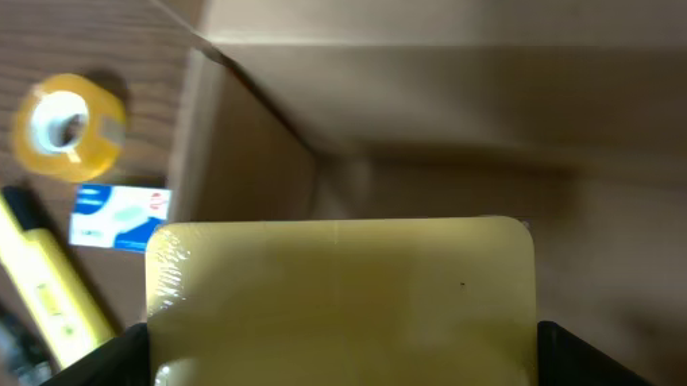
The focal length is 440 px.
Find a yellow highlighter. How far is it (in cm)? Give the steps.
Position in the image: (69, 319)
Edges: (15, 286), (65, 257)
Apparent size = sqrt((65 - 15)**2 + (286 - 257)**2) = 58 px
Actual size ~ 2.8 cm
Distance = focal length * actual size / apparent size = 440 * 2.8 / 58 = 21.2 cm
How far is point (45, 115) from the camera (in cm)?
22.8
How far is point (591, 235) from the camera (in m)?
0.174
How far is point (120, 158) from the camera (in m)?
0.233
